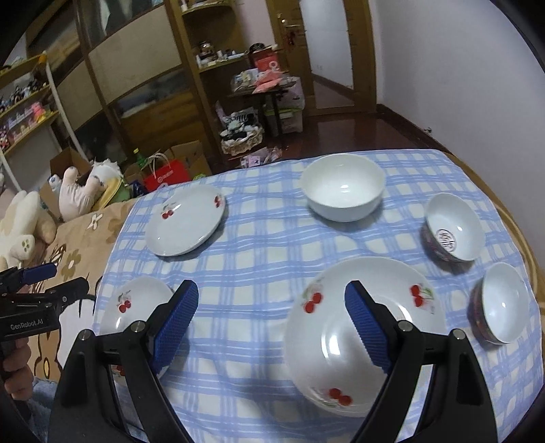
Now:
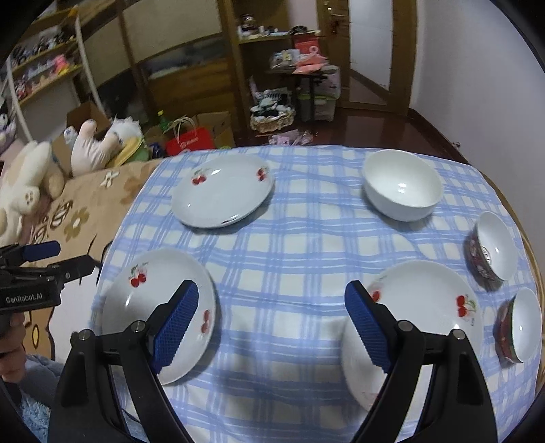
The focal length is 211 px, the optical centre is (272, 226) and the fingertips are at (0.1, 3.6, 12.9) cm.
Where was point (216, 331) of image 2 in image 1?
[184, 340]
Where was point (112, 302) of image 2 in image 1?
[106, 326]
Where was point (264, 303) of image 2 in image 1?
[219, 313]
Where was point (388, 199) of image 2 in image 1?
[323, 205]
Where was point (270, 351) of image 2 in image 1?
[225, 352]
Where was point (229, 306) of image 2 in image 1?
[193, 318]
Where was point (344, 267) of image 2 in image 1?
[287, 274]
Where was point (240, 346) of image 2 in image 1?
[202, 350]
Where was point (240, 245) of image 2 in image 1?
[200, 267]
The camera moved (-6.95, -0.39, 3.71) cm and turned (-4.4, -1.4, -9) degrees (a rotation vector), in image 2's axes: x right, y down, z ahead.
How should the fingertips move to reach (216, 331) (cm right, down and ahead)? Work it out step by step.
Same point in image 1: (184, 340)
Lens distortion: too large to triangulate
Depth by eye ≈ 21.1 cm
Right of the camera ≈ -6.3 cm
Down from the camera ≈ 11.9 cm
Offset = (right, down, depth) - fingertips = (-6.3, 11.9, 21.1) - (0.1, 3.6, 12.9) = (-6.4, 8.3, 8.2) cm
Between the fingers? no
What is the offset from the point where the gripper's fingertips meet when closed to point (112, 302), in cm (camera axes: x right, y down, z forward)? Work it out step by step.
Same point in image 1: (106, 326)
Lens distortion: too large to triangulate
Depth by eye ≈ 22.8 cm
Right of the camera ≈ -23.5 cm
Down from the camera ≈ 11.2 cm
Offset = (right, down, depth) - fingertips = (-23.5, 11.2, 22.8) - (0.1, 3.6, 12.9) = (-23.6, 7.6, 9.9) cm
Between the fingers? no
